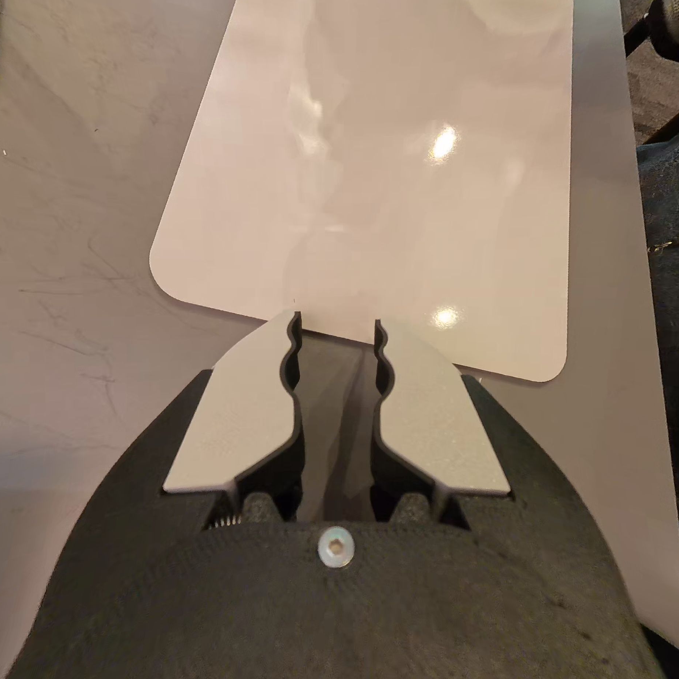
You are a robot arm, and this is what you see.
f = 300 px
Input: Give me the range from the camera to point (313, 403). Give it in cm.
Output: 14.0
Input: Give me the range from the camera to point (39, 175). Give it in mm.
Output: 133
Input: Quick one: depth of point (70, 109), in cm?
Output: 14.1
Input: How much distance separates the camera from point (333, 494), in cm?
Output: 13.4
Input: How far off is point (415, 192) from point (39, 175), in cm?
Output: 18.4
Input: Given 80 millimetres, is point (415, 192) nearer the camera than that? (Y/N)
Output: N.
